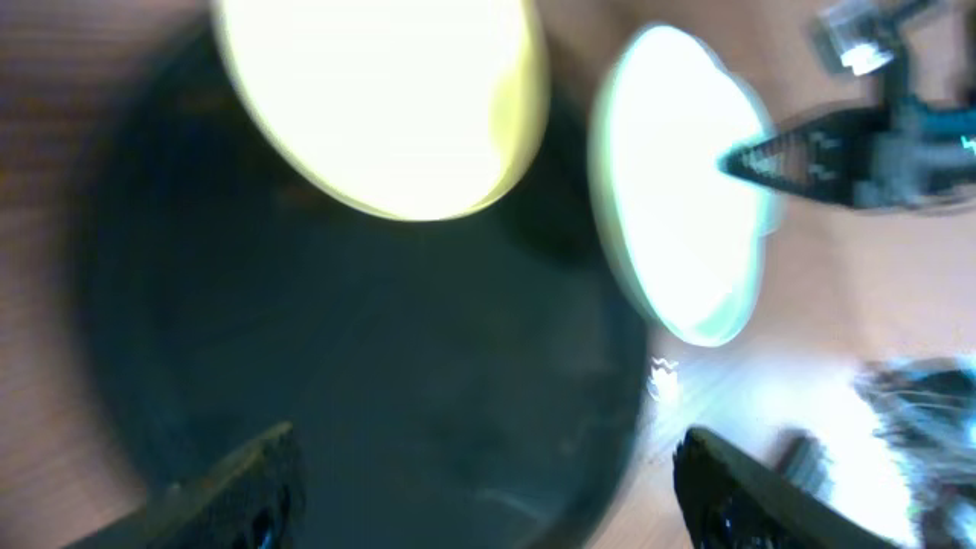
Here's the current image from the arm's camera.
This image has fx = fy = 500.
[request] Sideways adjustment for the round tray at (438, 340)?
[reply] 3.1 centimeters left.
[request] Project the fingertip-to-round tray at (438, 340) vector onto the approach axis: how long is it?
[reply] 17.2 centimeters.
